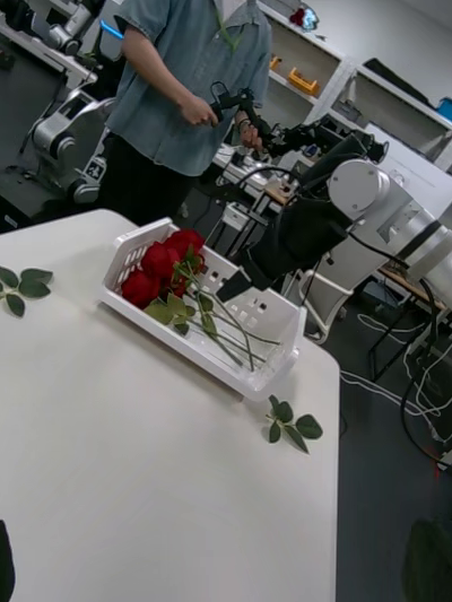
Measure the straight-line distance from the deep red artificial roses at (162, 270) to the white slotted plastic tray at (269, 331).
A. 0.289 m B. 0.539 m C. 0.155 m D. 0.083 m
A.
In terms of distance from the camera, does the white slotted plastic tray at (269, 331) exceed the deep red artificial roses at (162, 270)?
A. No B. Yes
B.
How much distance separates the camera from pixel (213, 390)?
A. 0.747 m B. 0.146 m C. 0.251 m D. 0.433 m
A.
